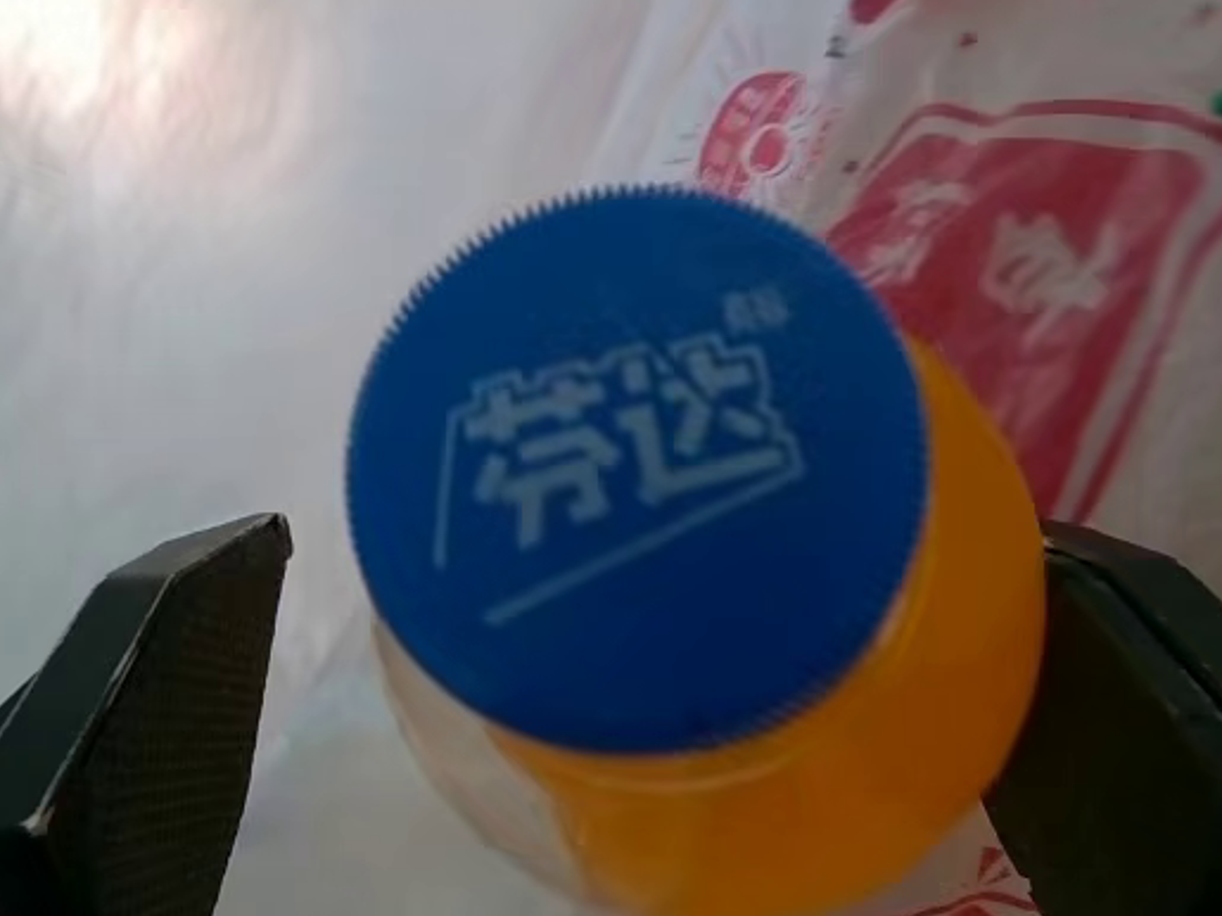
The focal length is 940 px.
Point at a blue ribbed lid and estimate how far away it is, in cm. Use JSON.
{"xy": [639, 473], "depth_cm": 6.0}
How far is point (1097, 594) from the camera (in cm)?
7.2
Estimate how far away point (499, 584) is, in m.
0.060
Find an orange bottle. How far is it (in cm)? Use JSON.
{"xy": [710, 639], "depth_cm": 5.8}
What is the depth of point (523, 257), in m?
0.065
